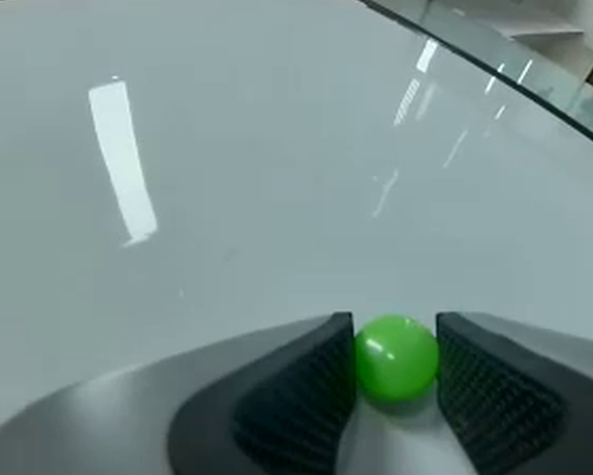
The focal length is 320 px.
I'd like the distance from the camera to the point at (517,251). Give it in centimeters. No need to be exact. About 15 cm
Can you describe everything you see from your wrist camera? My two dark, textured gripper fingers are at the bottom of the view, with a shiny green ball between them. Beyond them is a glossy pale grey surface with bright streaks of reflected light. In the upper right corner there is a dark edge with what looks like a glass panel past it.
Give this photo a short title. Green ball between gripper fingers
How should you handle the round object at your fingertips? Keep a gentle, even grip on both sides so the smooth ball doesn't slip out and roll away.
